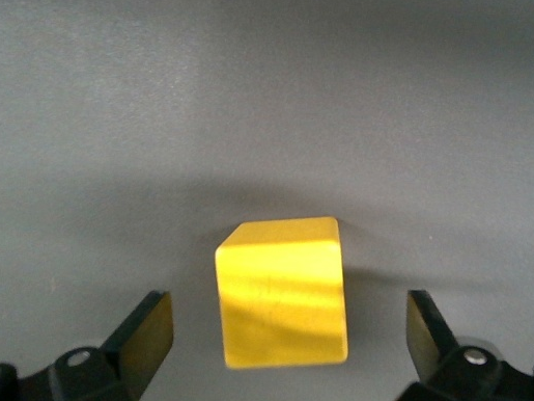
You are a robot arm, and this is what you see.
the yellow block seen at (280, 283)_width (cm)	4.8
